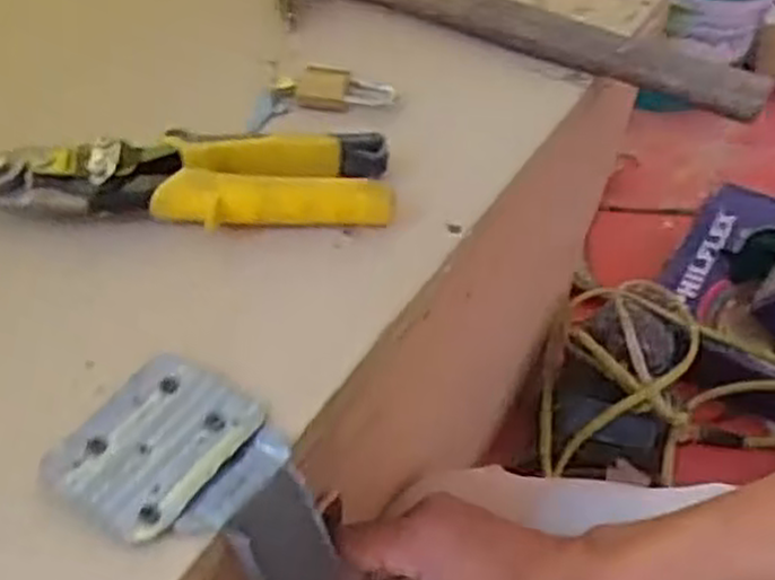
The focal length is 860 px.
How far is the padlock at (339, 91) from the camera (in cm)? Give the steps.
Edges: (294, 84), (398, 97)
Physical size ≈ 6.1 cm
Apparent size = √((398 − 294)² + (97 − 84)²) = 105 px
Depth = focal length × physical size / apparent size = 860 × 6.1 / 105 = 50.0 cm
